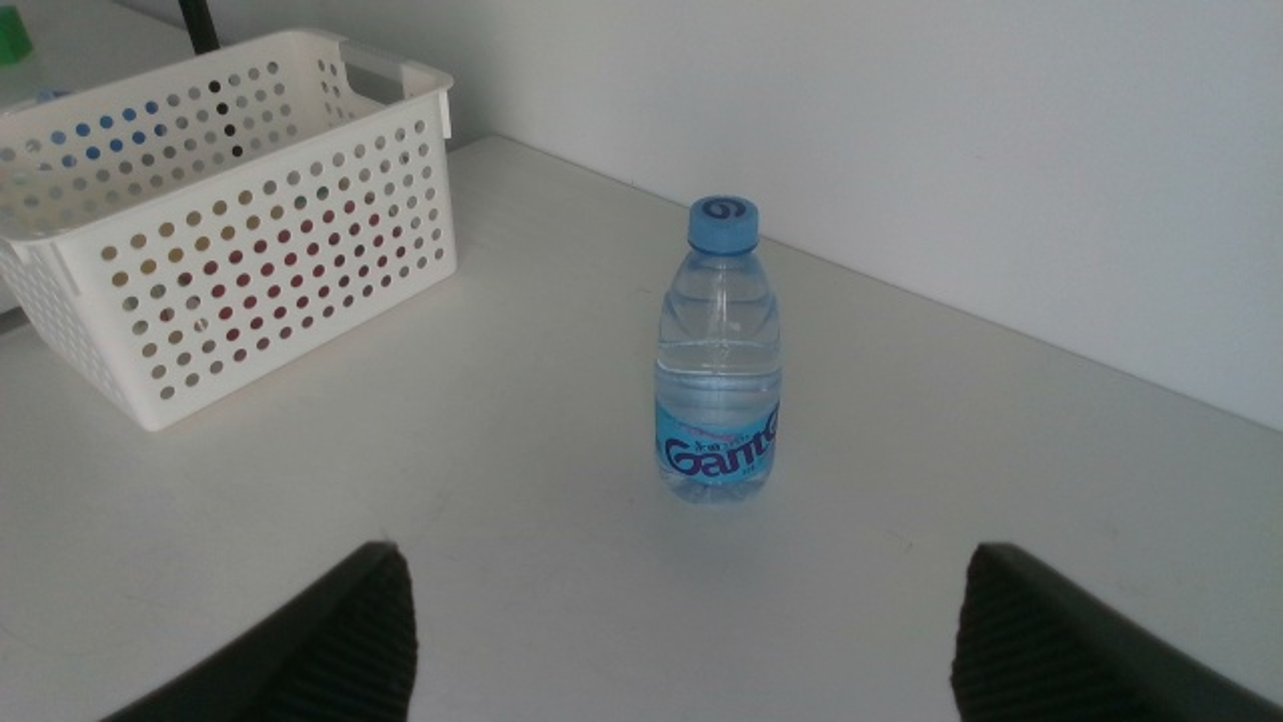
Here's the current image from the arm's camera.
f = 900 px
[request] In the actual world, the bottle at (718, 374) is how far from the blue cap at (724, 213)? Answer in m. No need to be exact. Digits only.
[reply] 0.08
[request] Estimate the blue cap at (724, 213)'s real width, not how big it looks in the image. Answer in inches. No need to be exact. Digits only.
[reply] 1
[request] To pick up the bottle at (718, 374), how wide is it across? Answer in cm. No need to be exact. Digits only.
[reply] 6
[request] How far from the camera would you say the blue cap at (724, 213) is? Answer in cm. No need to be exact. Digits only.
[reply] 41
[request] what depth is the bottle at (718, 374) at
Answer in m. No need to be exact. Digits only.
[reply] 0.44
